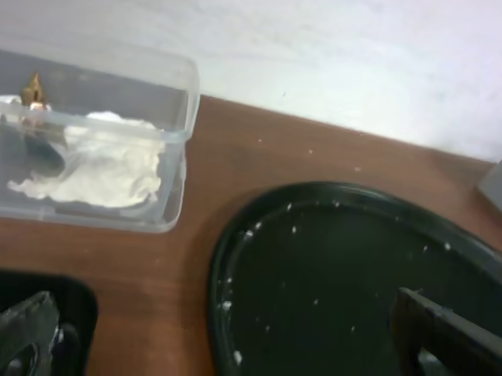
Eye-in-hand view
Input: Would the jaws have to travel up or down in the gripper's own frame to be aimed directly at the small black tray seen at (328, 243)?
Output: down
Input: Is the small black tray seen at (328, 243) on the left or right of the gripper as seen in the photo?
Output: right
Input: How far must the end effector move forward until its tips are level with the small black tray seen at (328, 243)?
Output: 8.7 in
